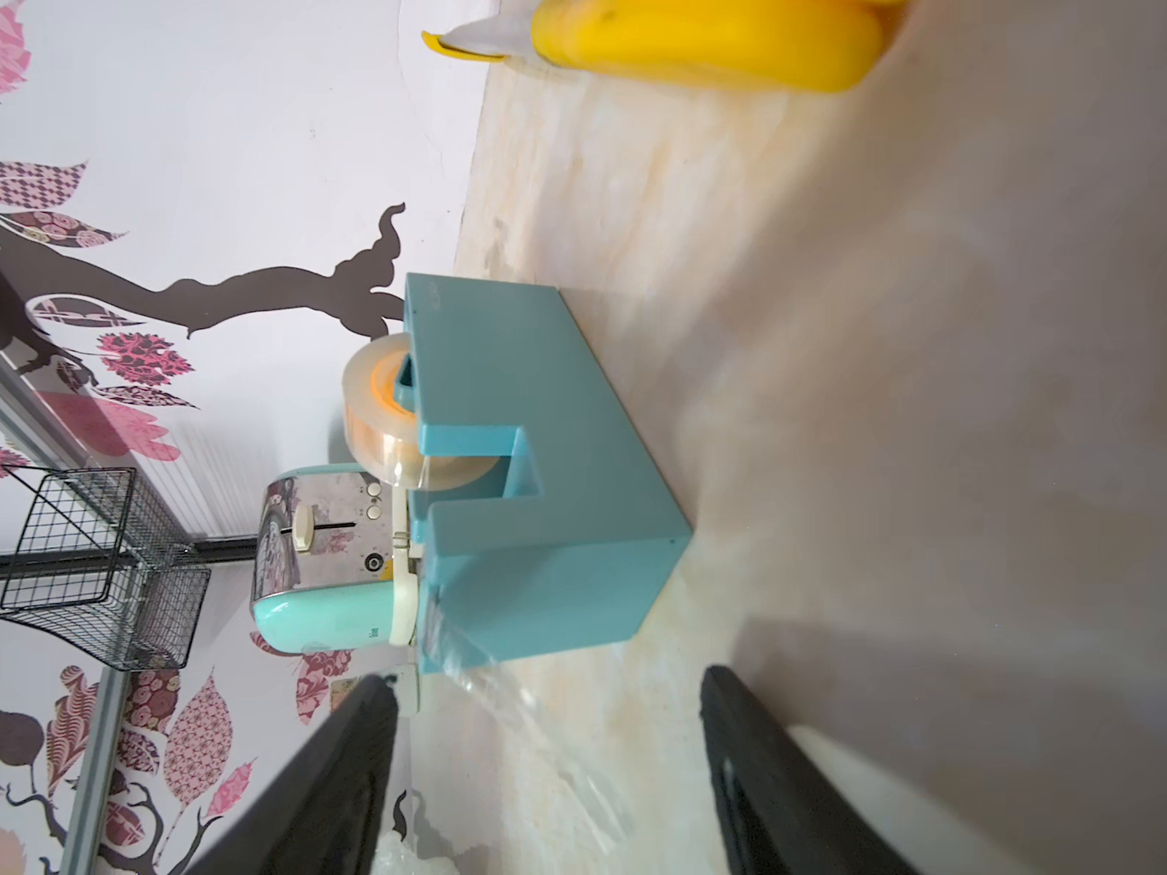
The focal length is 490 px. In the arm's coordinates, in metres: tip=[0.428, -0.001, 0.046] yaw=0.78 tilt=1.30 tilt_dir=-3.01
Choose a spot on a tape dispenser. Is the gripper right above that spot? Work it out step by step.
Tape dispenser: pixel (545, 469)
Spot straight below the gripper: (708, 684)
Gap right in the image ≈ -0.014 m
Gap up in the image ≈ 0.044 m
Image right, in the arm's axes = (cos(yaw), sin(yaw)) = (cos(0.78), sin(0.78)) = (0.711, 0.703)
Image up, in the arm's axes = (-sin(yaw), cos(yaw)) = (-0.703, 0.711)
Move = gap right × image right + gap up × image up = -0.014 × (0.711, 0.703) + 0.044 × (-0.703, 0.711) = (-0.041, 0.021) m
New position = tip + move = (0.428, -0.001) + (-0.041, 0.021) = (0.387, 0.020) m
Distance to move = √((-0.041)² + 0.021²) = 0.046 m
Lined up (within 0.02 m)? 0.046 ≥ 0.02, so no
